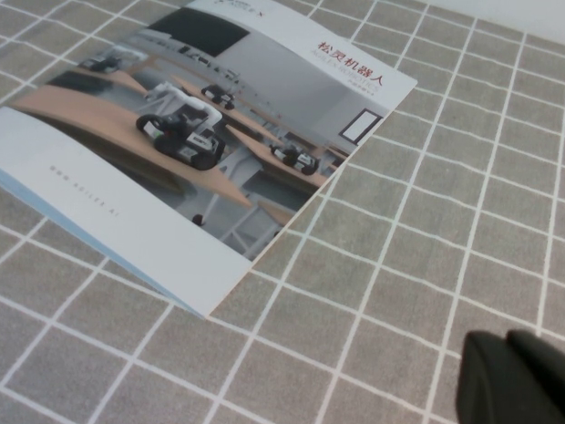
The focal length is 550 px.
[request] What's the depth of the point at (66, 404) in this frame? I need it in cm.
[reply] Around 25 cm.
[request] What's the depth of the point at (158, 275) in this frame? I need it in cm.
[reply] Around 30 cm.
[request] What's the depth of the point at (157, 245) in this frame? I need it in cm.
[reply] Around 31 cm.
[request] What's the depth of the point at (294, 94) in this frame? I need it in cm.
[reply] Around 42 cm.
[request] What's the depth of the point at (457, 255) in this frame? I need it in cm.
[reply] Around 34 cm.
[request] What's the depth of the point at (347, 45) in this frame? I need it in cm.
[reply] Around 48 cm.
